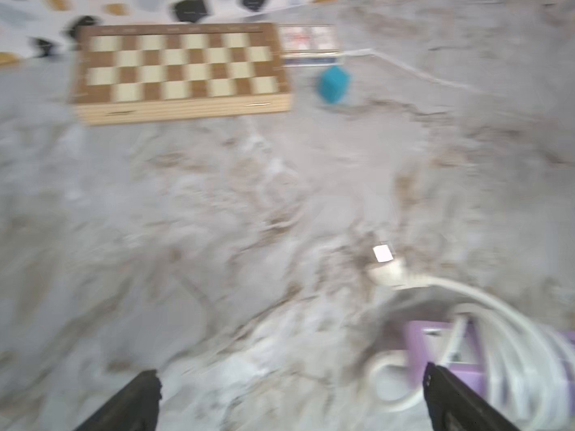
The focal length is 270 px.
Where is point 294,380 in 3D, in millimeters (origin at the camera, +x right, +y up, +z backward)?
(6, -137, -236)

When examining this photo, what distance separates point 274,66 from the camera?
352mm

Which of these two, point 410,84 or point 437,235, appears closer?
point 437,235

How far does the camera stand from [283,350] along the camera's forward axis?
0.24 metres

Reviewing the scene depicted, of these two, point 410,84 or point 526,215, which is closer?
point 526,215

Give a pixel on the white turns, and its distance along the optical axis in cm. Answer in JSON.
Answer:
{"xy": [515, 353], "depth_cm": 19.2}

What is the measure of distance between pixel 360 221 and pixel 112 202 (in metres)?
0.27

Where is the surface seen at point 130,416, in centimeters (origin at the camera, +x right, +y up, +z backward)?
(-4.5, -5.4, -7.7)

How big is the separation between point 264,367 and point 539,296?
11.92 inches

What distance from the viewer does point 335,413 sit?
0.23 metres

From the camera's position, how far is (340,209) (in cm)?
31.0

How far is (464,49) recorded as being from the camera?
1.484 feet

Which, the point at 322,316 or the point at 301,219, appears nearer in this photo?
the point at 322,316

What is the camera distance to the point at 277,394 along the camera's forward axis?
0.755ft

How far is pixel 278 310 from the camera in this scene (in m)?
0.26

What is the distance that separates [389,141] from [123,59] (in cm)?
33.5

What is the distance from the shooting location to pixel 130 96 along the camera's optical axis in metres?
0.31

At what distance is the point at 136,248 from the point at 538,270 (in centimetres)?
43.5
